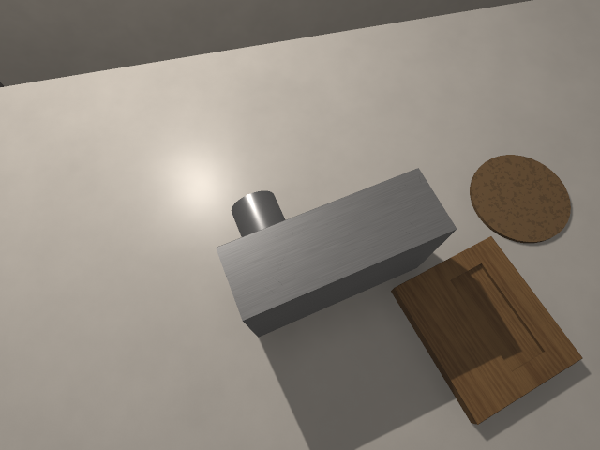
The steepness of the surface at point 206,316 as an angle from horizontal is 0 deg.
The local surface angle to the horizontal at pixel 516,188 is 0 deg.
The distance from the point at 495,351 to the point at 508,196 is 6 inches.
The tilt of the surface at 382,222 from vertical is 90 deg.
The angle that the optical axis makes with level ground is 68 deg.
